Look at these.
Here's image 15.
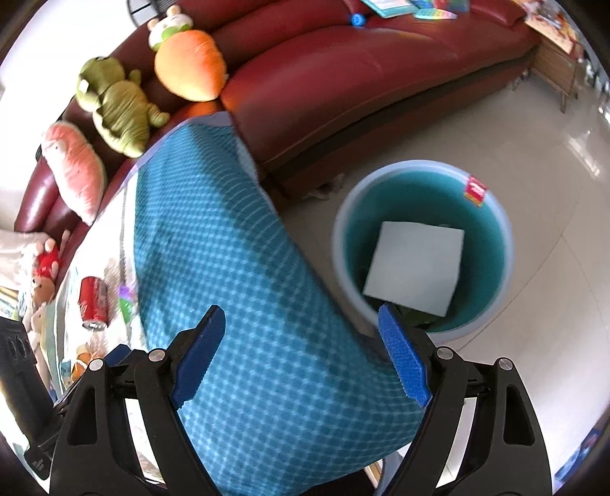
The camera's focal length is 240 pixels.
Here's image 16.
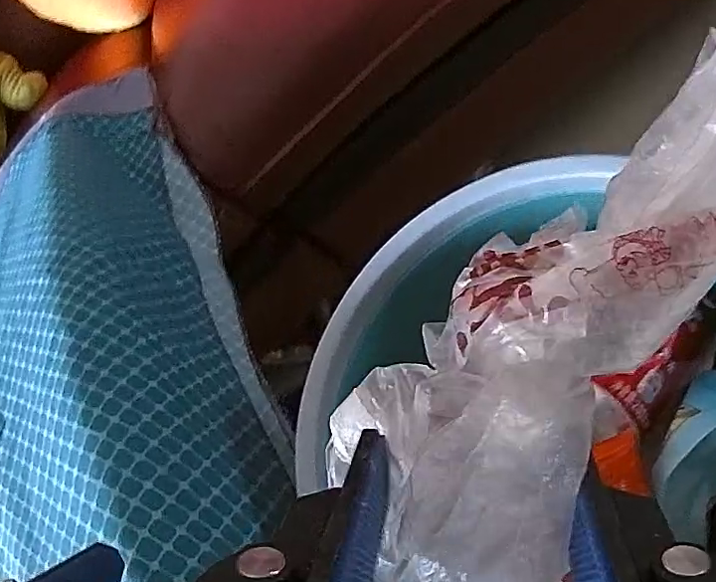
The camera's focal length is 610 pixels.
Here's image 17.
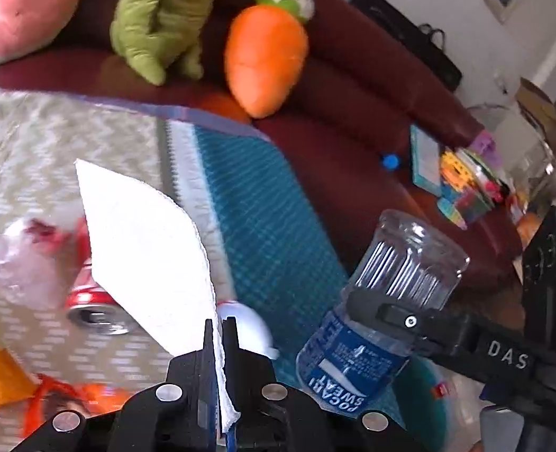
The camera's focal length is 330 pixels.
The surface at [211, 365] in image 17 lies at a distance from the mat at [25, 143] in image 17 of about 37.8 centimetres.
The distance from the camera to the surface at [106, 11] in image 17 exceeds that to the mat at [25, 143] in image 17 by 33.0 centimetres.
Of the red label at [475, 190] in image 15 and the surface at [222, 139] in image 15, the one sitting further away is the surface at [222, 139] in image 15.
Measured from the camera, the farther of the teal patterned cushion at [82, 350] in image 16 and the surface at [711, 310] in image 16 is the teal patterned cushion at [82, 350] in image 16.
